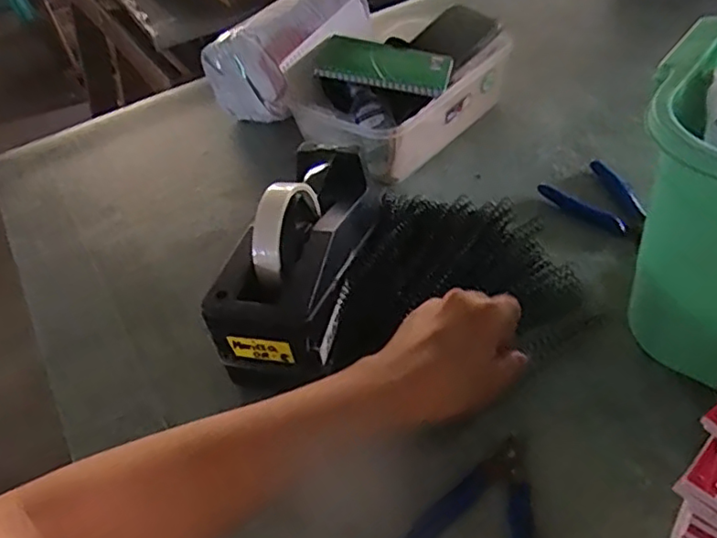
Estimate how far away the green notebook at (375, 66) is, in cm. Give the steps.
Edge pixels: (314, 55), (450, 79)
True size ≈ 14.2 cm
Apparent size = sqrt((450 - 314)^2 + (79 - 55)^2) = 138 px
Focal length ≈ 610 px
Depth = focal length * true size / apparent size = 610 * 14.2 / 138 = 62.8 cm
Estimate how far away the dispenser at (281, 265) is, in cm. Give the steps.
Edge pixels: (328, 147), (250, 386)
True size ≈ 19.1 cm
Apparent size = sqrt((328 - 250)^2 + (386 - 147)^2) = 251 px
Depth = focal length * true size / apparent size = 610 * 19.1 / 251 = 46.4 cm
